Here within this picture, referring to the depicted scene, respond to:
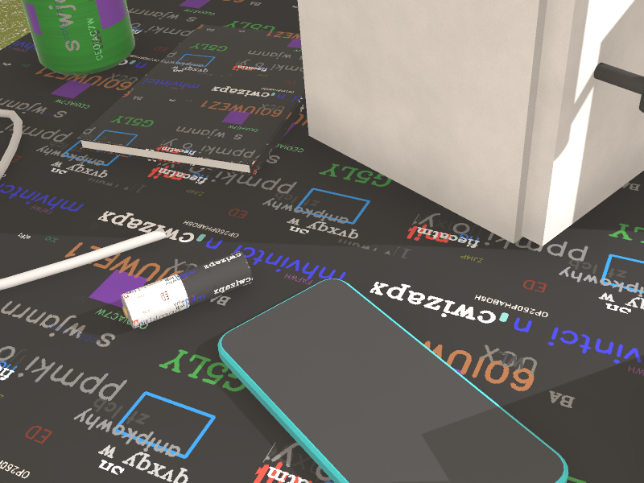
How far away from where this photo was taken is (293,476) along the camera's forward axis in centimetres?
33.8

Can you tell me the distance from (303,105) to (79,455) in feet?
1.012

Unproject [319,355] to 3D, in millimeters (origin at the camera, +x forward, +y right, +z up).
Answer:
(380, -1, -53)

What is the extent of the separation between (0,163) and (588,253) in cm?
37.1

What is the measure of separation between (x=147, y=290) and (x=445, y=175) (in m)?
0.178

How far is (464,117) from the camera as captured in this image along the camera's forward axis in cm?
43.2

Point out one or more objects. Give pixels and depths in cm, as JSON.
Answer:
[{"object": "book", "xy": [209, 102], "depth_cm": 57.7}, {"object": "battery", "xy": [186, 289], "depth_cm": 41.1}, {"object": "phone", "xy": [377, 397], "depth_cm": 35.8}]

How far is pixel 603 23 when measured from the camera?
0.381 m

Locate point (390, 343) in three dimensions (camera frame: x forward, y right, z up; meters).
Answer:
(0.383, 0.032, -0.048)

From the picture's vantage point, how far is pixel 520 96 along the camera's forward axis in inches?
15.59

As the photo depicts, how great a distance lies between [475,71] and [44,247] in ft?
0.852

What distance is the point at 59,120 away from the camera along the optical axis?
58.9 cm

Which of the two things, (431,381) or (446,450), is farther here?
(431,381)

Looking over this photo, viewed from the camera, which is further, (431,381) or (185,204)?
(185,204)

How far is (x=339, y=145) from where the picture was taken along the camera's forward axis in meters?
0.529

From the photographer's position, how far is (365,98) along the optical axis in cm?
48.7

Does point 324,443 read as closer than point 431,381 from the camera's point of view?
Yes

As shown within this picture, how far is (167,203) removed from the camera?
19.64 inches
